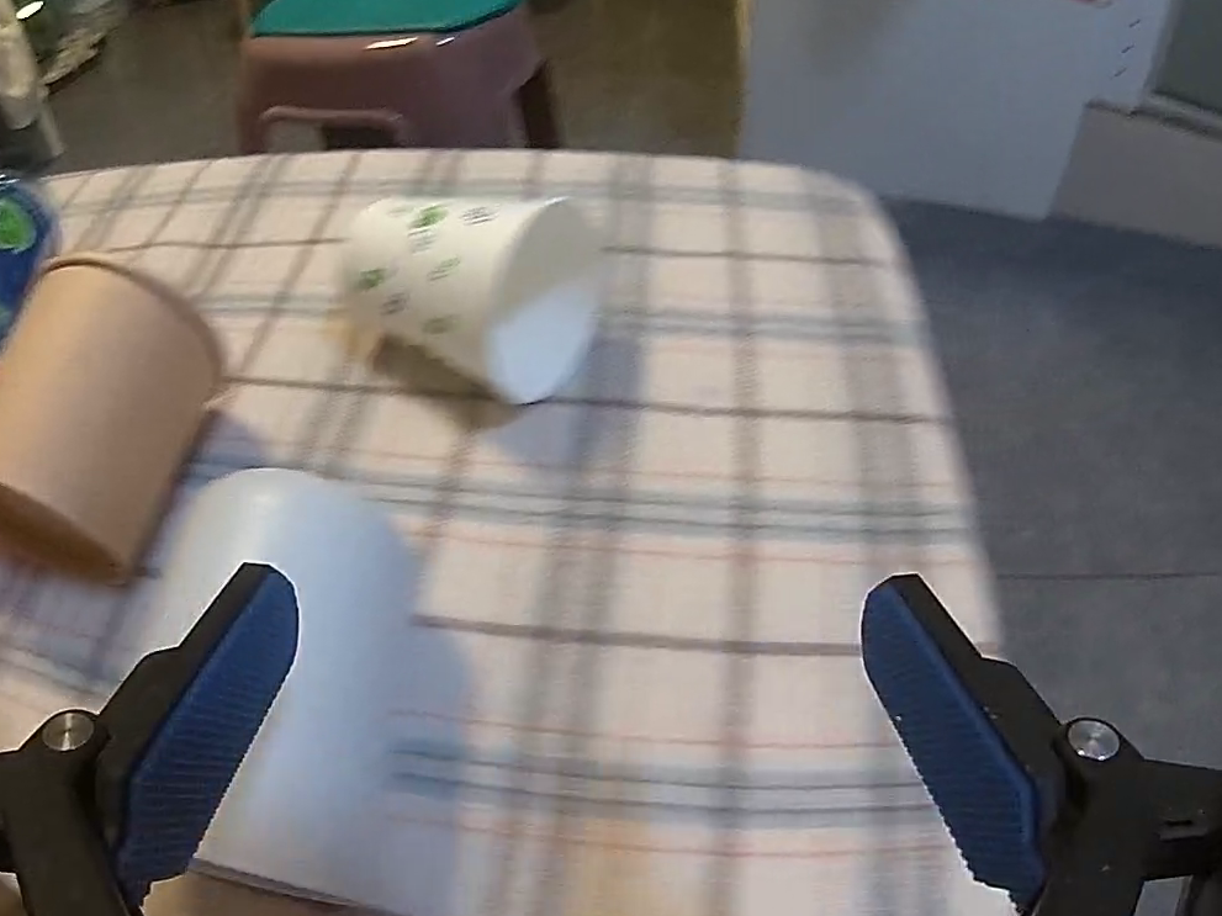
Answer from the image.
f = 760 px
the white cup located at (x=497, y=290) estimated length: 9.9 cm
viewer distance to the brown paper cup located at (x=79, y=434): 19.5 cm
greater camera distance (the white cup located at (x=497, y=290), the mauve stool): The mauve stool
